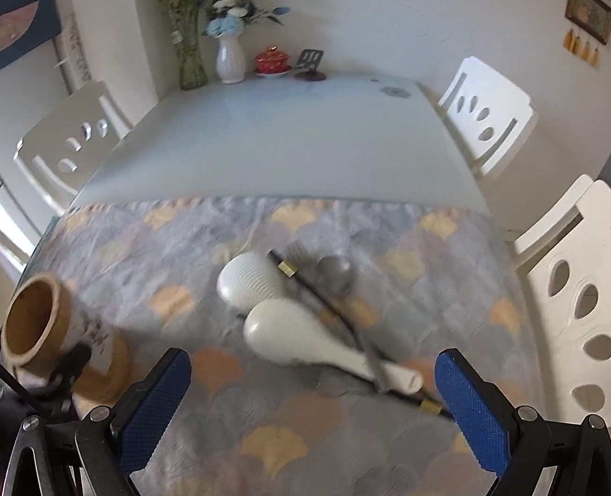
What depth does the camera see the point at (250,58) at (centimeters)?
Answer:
Approximately 77.0cm
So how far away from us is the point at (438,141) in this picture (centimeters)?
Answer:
Approximately 53.2cm
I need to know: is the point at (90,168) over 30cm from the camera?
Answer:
Yes
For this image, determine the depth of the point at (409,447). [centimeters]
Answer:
Approximately 19.9cm
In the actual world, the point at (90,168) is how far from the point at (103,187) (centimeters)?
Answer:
Approximately 22.0cm
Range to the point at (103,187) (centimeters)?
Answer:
Approximately 46.3cm
